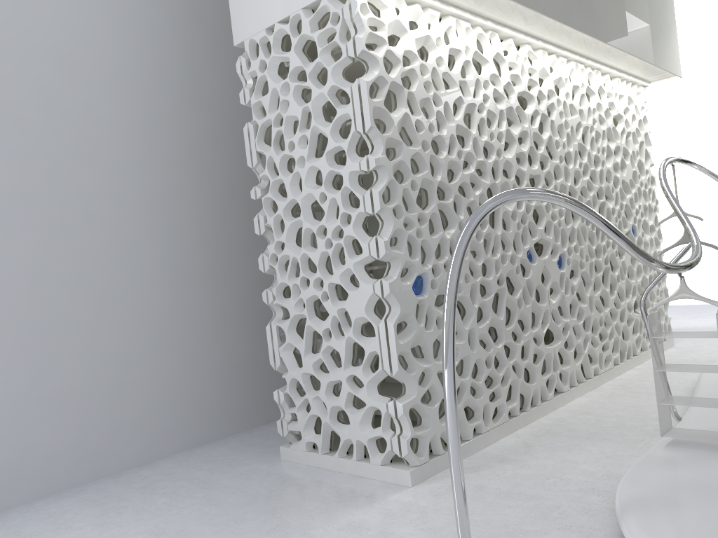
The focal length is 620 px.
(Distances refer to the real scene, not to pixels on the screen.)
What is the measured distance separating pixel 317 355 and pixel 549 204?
98.7 inches

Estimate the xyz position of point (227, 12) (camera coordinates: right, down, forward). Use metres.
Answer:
(-1.24, -2.42, 5.87)

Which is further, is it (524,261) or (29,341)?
(524,261)

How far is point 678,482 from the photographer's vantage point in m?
3.05

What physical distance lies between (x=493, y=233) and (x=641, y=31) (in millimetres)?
3226

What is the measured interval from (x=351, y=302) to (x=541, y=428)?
6.15ft

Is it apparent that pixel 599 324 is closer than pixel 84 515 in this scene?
No

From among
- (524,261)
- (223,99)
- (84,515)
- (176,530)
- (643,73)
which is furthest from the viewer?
(643,73)

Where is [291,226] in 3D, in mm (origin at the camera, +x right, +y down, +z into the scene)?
(-476, -298, 4370)

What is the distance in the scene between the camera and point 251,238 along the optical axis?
5.87m

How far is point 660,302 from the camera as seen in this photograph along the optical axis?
11.9 ft

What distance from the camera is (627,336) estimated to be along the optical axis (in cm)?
648

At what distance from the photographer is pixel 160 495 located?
4.16 m

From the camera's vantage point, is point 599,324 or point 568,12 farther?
point 599,324

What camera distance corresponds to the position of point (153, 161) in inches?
205

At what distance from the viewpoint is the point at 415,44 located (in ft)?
13.8

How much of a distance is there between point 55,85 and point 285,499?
3.44 meters

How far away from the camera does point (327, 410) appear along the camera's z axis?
14.6ft

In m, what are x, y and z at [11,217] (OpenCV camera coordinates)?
(-2.45, -0.36, 4.38)

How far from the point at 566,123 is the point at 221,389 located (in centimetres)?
399

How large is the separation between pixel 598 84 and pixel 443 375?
15.9 ft

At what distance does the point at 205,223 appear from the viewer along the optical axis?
5.51 metres

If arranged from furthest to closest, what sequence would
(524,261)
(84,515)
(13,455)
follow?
(524,261)
(13,455)
(84,515)
